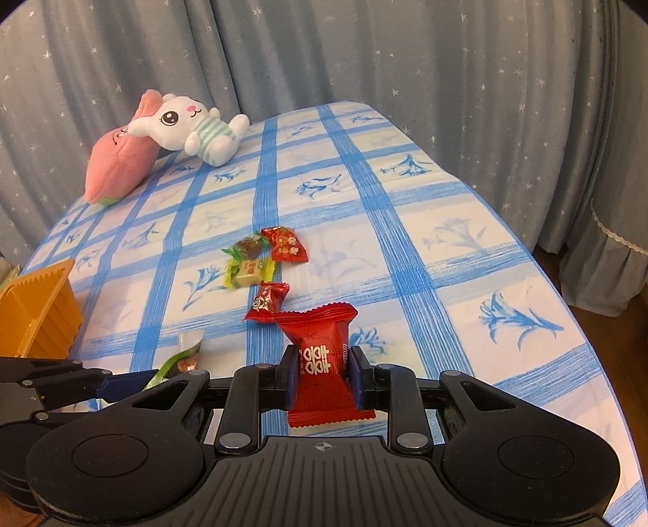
Would a 1 cm gap between the fingers be wide enough for the small red packet at 286,247? Return a boolean.
false
Which way, up or down in the image, would the white rabbit plush have to slide to end up at the small red packet at 286,247?
down
If the white rabbit plush were picked up and set down at the small red packet at 286,247, which way would it have moved across the image: left or right?
right
If you use the white rabbit plush as a reference, is the red snack packet at 320,332 on the left or the right in the photo?
right
